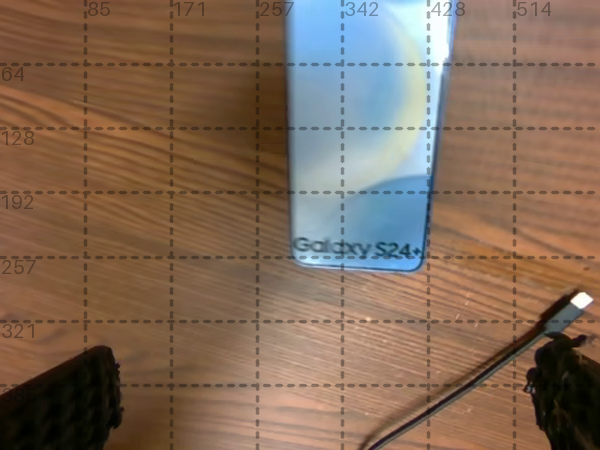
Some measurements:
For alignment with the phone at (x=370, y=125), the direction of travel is right.
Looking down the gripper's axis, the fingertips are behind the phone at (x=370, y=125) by 130mm.
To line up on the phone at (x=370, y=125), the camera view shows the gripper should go up.
